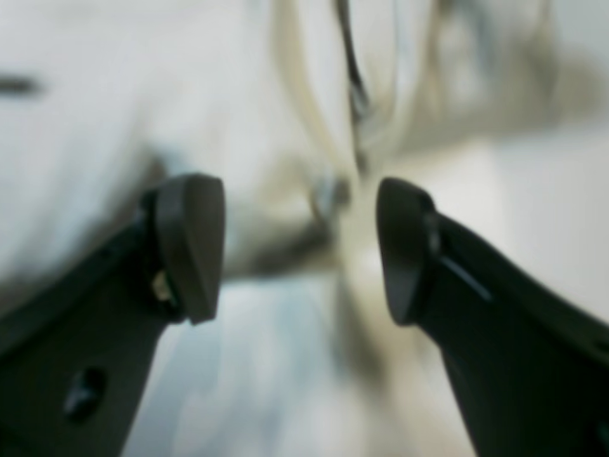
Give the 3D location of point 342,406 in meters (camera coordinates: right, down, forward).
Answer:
(0.015, 0.069, 0.135)

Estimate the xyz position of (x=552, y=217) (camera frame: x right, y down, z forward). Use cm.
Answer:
(10.3, -0.5, 14.5)

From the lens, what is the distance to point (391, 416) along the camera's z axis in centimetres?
13.1

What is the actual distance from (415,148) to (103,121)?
17.4 cm

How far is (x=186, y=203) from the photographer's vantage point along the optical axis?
0.084 meters

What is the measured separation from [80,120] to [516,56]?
23.9 centimetres

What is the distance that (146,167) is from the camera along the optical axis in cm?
18.4

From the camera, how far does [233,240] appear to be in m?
0.164

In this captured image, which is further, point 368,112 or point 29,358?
point 368,112

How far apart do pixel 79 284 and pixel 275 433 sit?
10.3 cm

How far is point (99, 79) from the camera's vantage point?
0.210m

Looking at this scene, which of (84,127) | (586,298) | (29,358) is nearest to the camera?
(29,358)

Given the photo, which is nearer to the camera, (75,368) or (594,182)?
(75,368)

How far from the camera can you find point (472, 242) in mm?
79

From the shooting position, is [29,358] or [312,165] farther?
[312,165]

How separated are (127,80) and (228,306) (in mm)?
152

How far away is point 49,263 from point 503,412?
0.203 metres

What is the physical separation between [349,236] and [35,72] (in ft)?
0.760

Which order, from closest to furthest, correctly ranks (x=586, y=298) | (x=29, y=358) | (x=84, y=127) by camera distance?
(x=29, y=358) → (x=586, y=298) → (x=84, y=127)

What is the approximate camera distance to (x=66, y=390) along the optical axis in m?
0.060

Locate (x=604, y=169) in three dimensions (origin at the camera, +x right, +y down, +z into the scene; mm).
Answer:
(128, -25, 148)

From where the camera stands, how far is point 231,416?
0.462ft

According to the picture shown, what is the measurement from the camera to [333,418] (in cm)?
13.5
